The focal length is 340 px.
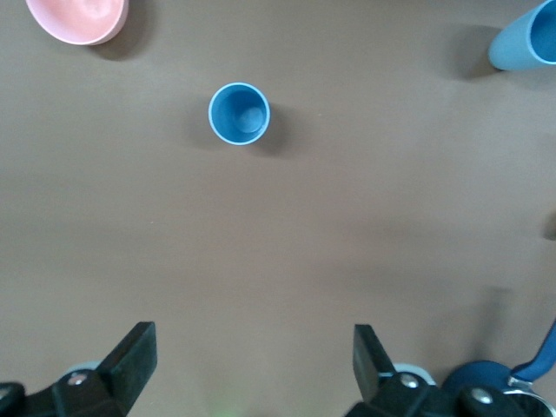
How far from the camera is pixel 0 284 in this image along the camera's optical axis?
0.615 meters

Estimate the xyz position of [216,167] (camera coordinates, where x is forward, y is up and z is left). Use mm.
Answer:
(558, 71, 105)

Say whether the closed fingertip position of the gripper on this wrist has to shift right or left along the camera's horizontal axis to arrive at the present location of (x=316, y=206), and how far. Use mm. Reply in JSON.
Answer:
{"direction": "right", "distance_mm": 72}

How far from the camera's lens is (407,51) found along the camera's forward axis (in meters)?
0.511

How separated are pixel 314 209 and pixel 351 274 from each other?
137 millimetres

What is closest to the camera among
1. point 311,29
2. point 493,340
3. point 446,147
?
point 311,29

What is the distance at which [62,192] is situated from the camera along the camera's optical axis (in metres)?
0.572

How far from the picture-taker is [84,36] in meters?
0.488

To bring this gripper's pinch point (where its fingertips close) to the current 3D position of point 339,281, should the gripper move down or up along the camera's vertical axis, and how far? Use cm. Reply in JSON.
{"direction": "down", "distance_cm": 6.9}

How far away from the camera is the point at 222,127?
1.567 ft

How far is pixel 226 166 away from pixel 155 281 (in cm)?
24.9

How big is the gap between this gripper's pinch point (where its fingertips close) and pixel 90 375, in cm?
7.5

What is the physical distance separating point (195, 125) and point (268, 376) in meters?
0.487

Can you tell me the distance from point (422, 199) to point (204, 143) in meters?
0.374

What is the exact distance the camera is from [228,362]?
0.645 metres

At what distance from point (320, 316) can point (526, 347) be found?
393mm

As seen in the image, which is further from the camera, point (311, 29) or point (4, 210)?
point (4, 210)

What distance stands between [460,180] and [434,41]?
222mm

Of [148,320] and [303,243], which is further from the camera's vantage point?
[148,320]

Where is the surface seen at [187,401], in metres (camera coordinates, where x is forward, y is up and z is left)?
(0.669, -0.385, 0.187)

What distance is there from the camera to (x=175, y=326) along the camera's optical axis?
0.628 m

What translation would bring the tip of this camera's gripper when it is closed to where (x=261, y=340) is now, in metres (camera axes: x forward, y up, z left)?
(0.468, -0.186, 0.025)

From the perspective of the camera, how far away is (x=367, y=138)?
1.781 ft

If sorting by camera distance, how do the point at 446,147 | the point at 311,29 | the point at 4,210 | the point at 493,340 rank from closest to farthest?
the point at 311,29, the point at 446,147, the point at 4,210, the point at 493,340

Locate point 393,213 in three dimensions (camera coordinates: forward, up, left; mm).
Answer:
(570, -6, -193)

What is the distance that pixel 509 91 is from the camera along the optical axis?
522mm

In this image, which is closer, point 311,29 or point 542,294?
point 311,29
